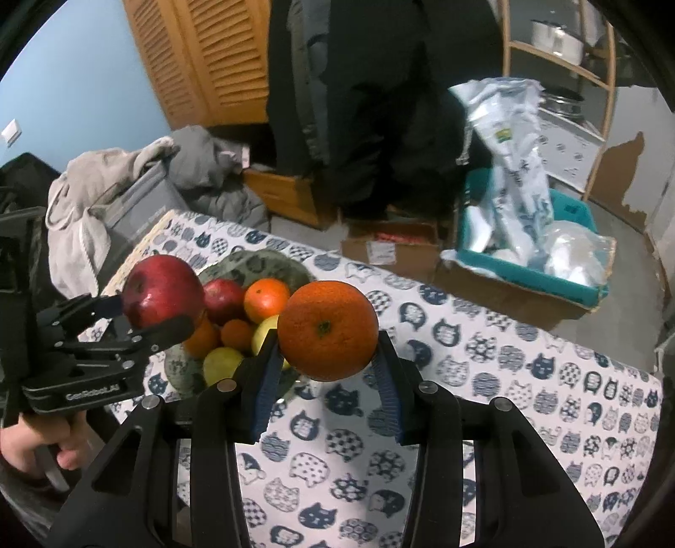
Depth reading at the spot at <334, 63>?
It's about 13.8 inches away.

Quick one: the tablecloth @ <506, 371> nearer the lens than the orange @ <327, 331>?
no

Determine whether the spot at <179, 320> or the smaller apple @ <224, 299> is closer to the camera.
The spot at <179, 320>, I think.

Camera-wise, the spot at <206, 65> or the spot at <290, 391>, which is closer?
The spot at <290, 391> is in front.

